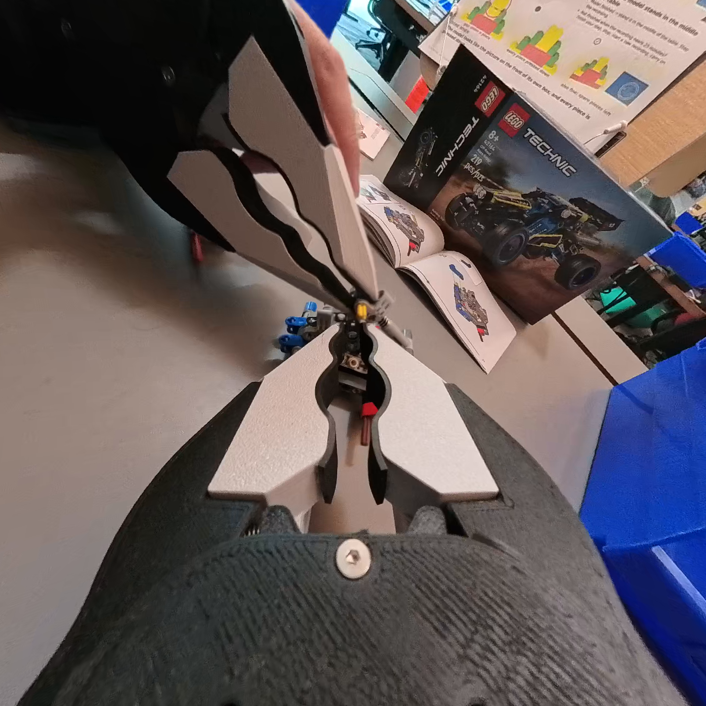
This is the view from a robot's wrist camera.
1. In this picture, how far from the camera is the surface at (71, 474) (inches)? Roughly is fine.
Depth: 4in.
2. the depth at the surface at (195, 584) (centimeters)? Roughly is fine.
5cm from the camera.
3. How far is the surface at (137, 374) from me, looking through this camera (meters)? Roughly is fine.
Estimated at 0.14m.
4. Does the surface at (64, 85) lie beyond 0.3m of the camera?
No
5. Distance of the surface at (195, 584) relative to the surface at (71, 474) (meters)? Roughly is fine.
Somewhere around 0.11m.
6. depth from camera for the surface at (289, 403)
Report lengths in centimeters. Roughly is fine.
Approximately 9cm.
